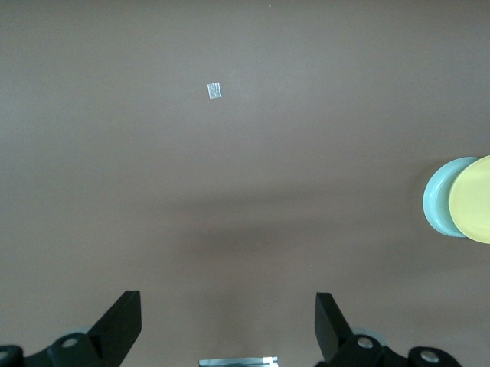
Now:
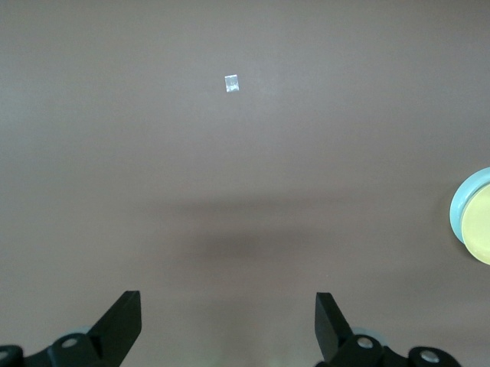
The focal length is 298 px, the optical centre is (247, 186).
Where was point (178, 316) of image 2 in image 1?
[177, 308]
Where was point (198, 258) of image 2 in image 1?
[192, 254]
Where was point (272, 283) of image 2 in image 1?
[261, 274]
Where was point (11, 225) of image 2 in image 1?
[17, 231]
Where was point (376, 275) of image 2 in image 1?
[358, 262]
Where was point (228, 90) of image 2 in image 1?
[211, 97]
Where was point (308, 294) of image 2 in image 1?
[297, 282]
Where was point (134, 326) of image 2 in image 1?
on the gripper
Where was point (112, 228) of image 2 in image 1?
[111, 230]
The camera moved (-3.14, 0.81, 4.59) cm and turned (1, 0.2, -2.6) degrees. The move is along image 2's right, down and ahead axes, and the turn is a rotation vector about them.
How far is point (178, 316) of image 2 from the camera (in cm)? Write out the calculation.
Same point in image 1: (177, 308)
Lens distortion: small
With the camera's turn undone = (177, 308) rotated by (-1, -0.2, 2.6) degrees = (170, 311)
Shift in x = 170 − 178 = -8 px, too small to triangulate
Estimated depth ≈ 65.5 cm
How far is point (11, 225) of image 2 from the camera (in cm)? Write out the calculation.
Same point in image 1: (17, 231)
Lens distortion: small
With the camera's turn undone = (17, 231) rotated by (-1, -0.2, 2.6) degrees = (13, 226)
Shift in x = 13 − 11 = 2 px, too small to triangulate
Estimated depth ≈ 62.5 cm
